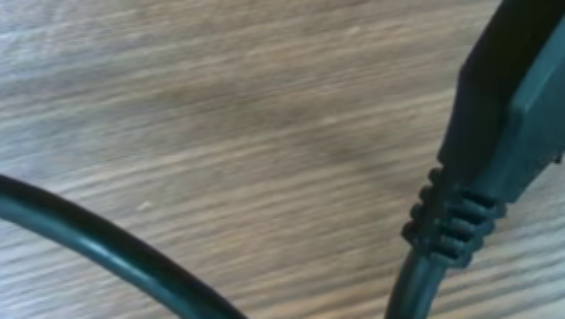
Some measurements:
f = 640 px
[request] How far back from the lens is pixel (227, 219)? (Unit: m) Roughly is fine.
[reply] That's 0.16 meters.
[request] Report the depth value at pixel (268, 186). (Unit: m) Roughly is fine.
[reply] Maybe 0.16 meters.
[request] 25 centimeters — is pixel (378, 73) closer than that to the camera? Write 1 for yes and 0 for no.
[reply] 1
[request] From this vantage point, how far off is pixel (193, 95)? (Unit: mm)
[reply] I'd estimate 153 millimeters.
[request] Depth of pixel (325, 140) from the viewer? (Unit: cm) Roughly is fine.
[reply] About 16 centimeters.
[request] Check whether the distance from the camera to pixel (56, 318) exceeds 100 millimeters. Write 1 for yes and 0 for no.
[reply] 1
